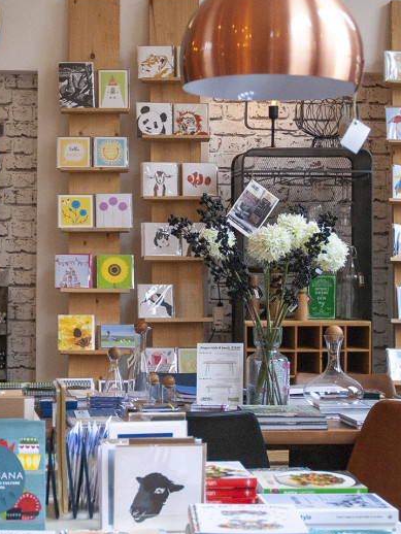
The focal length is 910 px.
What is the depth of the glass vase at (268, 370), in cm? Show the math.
Edges: (267, 327), (267, 404)
Physical span ≈ 30.3 cm
Span in pixels = 404 - 327 = 77 px
Depth = focal length · physical span / span in pixels = 910 · 30.3 / 77 = 358.1 cm
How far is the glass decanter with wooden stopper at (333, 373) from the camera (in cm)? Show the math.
Edges: (333, 325), (333, 400)
Physical span ≈ 31.4 cm
Span in pixels = 400 - 325 = 75 px
Depth = focal length · physical span / span in pixels = 910 · 31.4 / 75 = 381.0 cm
